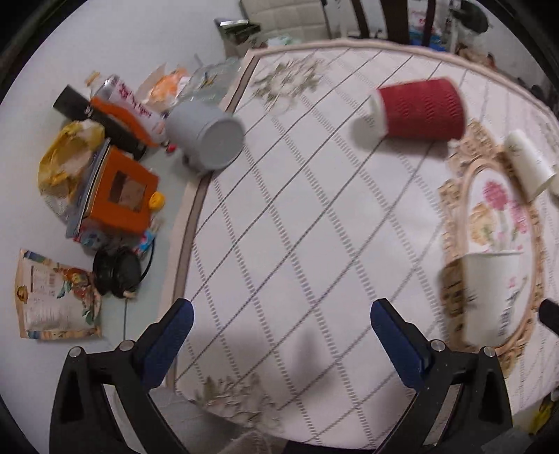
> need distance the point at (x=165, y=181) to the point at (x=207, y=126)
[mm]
162 mm
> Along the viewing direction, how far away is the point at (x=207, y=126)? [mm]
216 mm
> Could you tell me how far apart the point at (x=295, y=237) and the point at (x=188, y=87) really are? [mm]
431 mm
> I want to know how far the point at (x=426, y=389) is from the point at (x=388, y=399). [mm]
172 mm
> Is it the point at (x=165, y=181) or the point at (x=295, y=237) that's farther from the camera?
The point at (x=165, y=181)
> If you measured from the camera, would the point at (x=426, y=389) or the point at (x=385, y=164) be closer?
The point at (x=426, y=389)
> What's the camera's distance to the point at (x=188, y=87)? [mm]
366 mm
